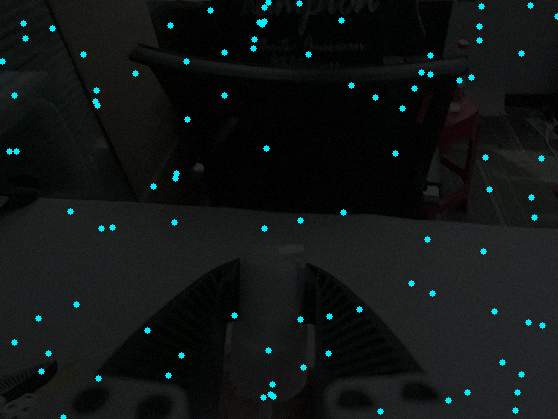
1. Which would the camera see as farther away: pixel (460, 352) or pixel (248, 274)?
Pixel (460, 352)
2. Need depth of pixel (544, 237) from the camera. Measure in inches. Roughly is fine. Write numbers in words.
Twenty-one inches
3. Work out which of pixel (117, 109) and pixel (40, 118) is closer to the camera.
Pixel (40, 118)
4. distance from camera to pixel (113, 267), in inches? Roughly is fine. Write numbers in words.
Twenty-one inches
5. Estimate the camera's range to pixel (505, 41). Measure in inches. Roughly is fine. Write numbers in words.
Seventy-four inches
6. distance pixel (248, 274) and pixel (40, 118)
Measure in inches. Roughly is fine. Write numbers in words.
Forty inches
